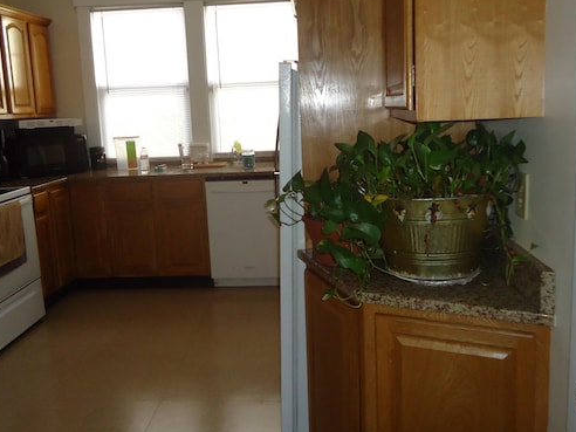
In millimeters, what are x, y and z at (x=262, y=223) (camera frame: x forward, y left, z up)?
(3956, 190, -51)

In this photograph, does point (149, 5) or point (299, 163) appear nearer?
point (299, 163)

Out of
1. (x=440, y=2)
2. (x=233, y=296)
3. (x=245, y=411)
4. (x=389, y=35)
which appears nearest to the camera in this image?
(x=440, y=2)

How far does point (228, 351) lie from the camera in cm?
305

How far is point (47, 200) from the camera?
3722 millimetres

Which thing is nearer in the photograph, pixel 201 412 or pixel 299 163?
pixel 299 163

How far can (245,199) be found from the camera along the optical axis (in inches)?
154

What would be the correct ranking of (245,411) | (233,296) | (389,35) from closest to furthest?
1. (389,35)
2. (245,411)
3. (233,296)

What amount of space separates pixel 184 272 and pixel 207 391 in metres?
1.57

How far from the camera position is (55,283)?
382 centimetres

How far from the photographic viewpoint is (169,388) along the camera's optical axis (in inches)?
106

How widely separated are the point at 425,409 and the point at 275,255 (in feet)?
8.68

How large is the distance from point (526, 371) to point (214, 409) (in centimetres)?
158

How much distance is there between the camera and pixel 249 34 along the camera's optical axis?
167 inches

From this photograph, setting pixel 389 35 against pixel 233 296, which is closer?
pixel 389 35

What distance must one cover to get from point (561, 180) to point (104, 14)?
13.4 feet

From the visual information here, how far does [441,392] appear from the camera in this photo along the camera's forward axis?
139cm

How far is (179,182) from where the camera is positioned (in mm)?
3944

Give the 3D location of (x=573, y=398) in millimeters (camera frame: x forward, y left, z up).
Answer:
(1070, -568, -363)

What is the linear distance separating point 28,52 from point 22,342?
2.20m

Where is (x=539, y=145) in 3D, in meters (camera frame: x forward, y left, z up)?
(1.32, -0.63, 0.18)

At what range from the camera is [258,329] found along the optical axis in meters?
3.34

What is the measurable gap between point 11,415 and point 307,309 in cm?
162
